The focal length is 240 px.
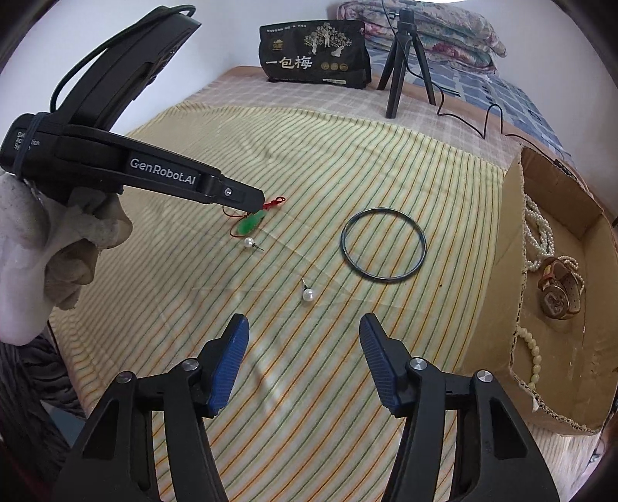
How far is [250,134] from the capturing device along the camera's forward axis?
0.29m

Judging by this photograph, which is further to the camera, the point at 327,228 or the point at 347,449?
the point at 327,228

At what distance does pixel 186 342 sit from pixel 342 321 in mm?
116

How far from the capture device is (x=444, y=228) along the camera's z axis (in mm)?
180

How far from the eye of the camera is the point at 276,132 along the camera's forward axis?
0.28 metres

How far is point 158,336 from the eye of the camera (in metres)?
0.16

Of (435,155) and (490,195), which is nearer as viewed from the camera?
(490,195)

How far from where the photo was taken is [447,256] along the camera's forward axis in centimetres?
16.6

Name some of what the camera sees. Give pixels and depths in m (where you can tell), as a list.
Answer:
- black snack bag [315, 54]: 0.340 m
- cardboard box [518, 216]
- ring-light tripod [402, 62]
- dark bangle [383, 245]

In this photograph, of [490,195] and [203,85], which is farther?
[203,85]

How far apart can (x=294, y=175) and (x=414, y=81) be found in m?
0.52

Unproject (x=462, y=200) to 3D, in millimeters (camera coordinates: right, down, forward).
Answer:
(158, -57, 195)

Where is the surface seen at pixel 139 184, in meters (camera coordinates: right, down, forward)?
(-0.066, -0.029, 0.076)

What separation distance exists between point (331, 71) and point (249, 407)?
1.691ft

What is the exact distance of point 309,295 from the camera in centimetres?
16.3

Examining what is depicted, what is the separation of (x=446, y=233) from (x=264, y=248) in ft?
0.51

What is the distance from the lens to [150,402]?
54 millimetres

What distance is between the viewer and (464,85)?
0.47 metres
